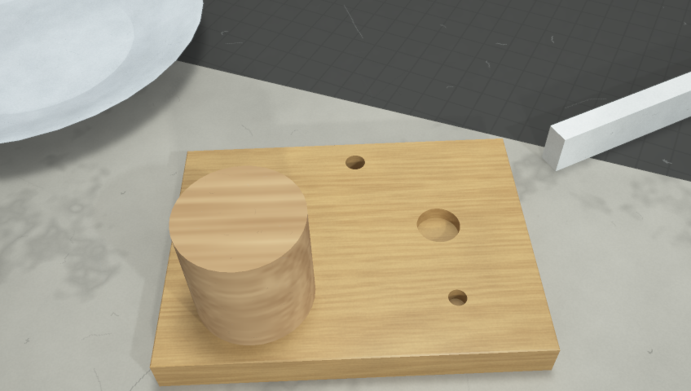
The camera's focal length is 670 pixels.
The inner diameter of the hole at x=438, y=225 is 1.8 cm.
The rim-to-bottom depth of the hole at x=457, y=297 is 0.6 cm.
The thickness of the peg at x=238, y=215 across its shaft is 4.6 cm.
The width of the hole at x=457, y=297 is 0.7 cm.
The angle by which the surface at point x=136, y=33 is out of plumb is 71°.
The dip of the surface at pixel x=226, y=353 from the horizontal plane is 0°.
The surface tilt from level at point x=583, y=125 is 0°.
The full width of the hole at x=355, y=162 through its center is 0.9 cm.
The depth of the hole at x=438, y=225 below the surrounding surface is 0.6 cm.
